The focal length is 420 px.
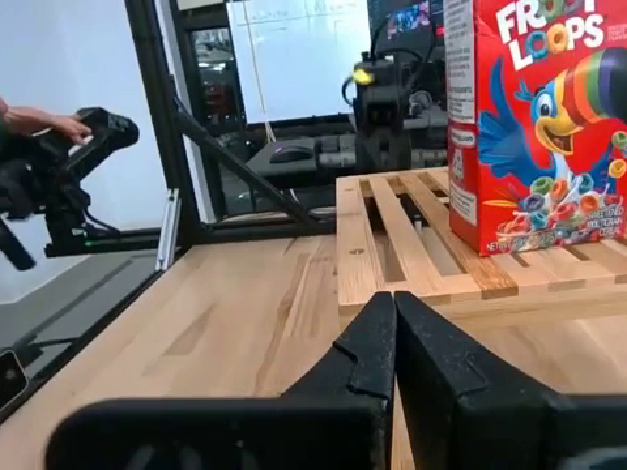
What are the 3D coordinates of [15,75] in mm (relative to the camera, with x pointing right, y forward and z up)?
(-1744, 2679, 941)

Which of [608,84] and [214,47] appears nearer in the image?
[608,84]

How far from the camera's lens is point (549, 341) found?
0.392 metres

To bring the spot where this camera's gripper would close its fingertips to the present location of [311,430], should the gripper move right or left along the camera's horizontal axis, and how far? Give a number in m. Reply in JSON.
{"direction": "left", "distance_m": 0.022}

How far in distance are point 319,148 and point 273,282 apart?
0.843 metres

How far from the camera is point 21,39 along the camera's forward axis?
272.6 centimetres

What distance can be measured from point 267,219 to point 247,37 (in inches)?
114.17

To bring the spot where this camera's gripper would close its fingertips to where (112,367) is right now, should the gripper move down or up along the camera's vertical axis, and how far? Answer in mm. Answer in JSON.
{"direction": "down", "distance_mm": 119}

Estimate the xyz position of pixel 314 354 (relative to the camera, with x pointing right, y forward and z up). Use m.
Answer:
(0.002, 0.431, -0.121)

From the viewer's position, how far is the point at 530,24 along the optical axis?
0.523ft

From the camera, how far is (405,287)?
0.576 ft

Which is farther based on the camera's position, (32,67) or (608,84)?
(32,67)

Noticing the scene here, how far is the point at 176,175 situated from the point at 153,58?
194mm

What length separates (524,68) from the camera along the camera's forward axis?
16.4cm

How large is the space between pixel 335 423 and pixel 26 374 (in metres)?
0.516

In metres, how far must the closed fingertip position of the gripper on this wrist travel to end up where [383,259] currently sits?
0.121

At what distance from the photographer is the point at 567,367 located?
35.2 cm

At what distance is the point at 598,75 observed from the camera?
164mm

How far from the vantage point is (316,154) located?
4.167 feet

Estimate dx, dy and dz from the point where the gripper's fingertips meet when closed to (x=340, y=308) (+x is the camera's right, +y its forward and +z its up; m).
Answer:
(-0.011, 0.065, -0.011)

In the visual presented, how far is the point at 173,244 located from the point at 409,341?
734 mm

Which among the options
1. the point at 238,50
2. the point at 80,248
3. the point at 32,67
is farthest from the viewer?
the point at 238,50

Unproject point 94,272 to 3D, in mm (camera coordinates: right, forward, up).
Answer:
(-373, 769, -64)

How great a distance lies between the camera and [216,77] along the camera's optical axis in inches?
146.83

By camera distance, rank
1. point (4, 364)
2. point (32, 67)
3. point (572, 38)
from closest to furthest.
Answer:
1. point (572, 38)
2. point (4, 364)
3. point (32, 67)

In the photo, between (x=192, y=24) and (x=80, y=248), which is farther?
(x=192, y=24)

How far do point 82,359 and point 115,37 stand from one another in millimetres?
3095
